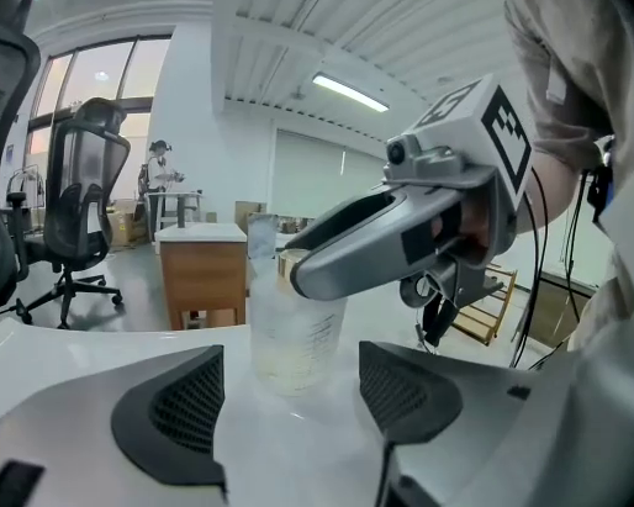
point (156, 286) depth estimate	1085 mm.
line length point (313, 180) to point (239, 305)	3483 mm.
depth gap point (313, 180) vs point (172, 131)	1568 mm.
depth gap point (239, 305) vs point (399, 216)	750 mm.
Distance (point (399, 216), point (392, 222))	7 mm.
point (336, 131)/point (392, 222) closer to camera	Point (392, 222).
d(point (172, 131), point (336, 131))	3208 mm.
